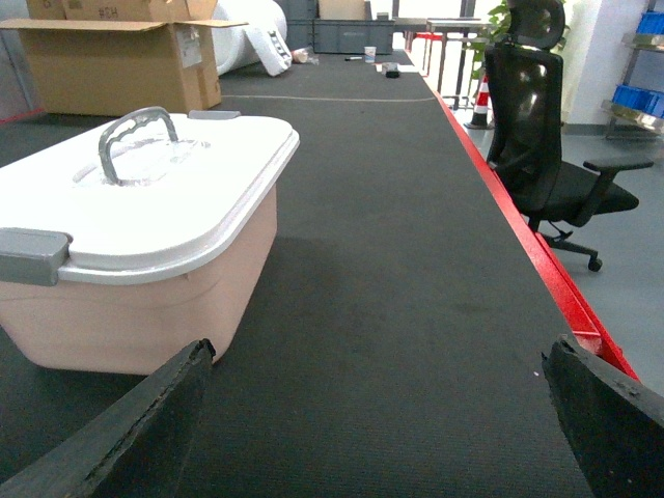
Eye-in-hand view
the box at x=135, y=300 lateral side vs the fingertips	left
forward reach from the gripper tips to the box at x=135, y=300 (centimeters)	16.5
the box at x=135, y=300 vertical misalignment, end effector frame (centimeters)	10.6 down
